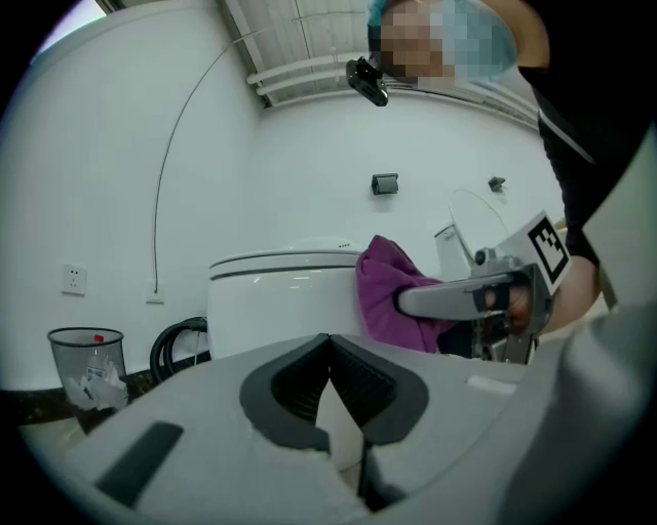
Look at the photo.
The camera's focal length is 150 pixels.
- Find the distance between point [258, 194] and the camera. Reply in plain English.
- Looking through the camera, point [258, 194] is about 1.154m away.
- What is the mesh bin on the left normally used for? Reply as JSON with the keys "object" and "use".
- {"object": "mesh bin", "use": "holding trash"}
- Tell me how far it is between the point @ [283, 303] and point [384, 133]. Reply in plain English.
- Straight-line distance, the point @ [283, 303] to point [384, 133]: 1.560m.
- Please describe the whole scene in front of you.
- You are looking at a bathroom with plain white walls and a white toilet, where a purple cloth is being held against the toilet's side. A person in dark clothing and a blue head covering leans in from the right, near a metal gripper with a black-and-white square marker. On the left there is a mesh waste bin with some trash in it, a wall socket and a cable running up the wall.
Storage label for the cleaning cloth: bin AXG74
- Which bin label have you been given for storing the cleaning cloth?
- Bin AXG74
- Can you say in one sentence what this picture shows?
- A purple cloth is held against a white toilet by a gripper device in a white-walled bathroom, with a person leaning in at the right.
